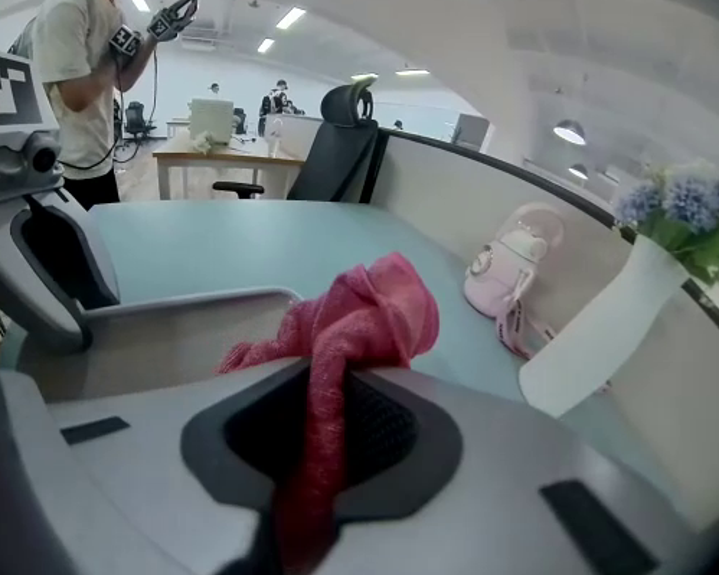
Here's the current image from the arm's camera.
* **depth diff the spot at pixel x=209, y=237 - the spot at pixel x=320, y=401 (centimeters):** 20.6
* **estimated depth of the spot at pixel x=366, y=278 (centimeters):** 11.7
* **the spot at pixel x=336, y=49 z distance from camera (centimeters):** 285.4
